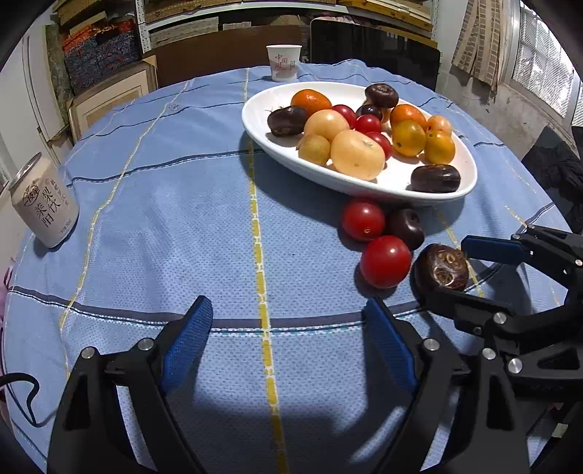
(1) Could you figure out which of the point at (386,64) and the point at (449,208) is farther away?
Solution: The point at (386,64).
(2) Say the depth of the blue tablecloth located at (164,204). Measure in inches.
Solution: Its depth is about 6.5 inches.
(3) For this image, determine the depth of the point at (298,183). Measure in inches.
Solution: 7.1 inches, roughly.
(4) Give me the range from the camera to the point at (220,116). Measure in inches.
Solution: I'd say 10.5 inches.
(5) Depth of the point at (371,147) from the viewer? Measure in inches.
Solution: About 5.8 inches from the camera.
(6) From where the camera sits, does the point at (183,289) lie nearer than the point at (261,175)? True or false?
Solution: true
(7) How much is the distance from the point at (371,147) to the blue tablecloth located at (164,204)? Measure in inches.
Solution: About 6.7 inches.
